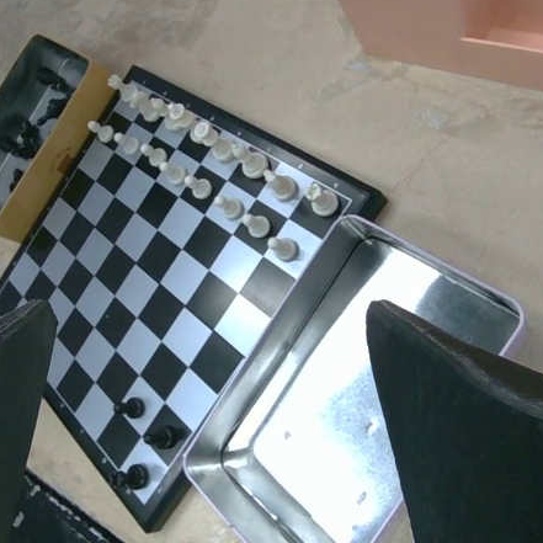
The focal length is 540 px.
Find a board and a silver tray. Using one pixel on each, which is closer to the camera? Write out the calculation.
Board: at (163, 285), depth ≈ 41.6 cm
Silver tray: at (289, 453), depth ≈ 34.6 cm
Depths: 34.6 < 41.6
Answer: silver tray
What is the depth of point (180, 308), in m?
0.402
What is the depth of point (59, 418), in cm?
43.7
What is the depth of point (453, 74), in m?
0.356
